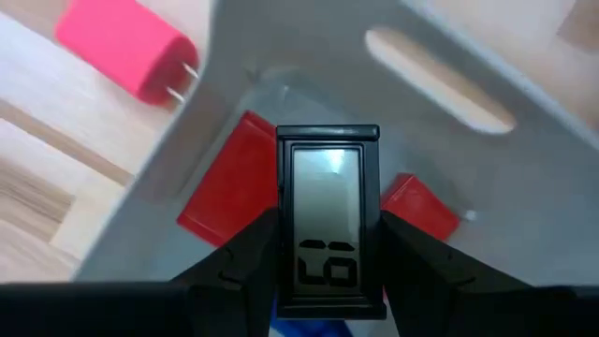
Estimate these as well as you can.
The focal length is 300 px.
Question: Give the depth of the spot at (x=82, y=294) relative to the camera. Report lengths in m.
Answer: I'd estimate 0.036m.

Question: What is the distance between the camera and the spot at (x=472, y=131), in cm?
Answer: It's roughly 16.3cm from the lens.

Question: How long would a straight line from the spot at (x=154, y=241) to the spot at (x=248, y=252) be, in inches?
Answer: I get 4.0in.

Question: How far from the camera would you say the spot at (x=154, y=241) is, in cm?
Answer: The depth is 15.2cm.

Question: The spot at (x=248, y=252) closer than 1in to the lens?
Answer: no

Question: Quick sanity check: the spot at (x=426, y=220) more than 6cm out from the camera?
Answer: yes

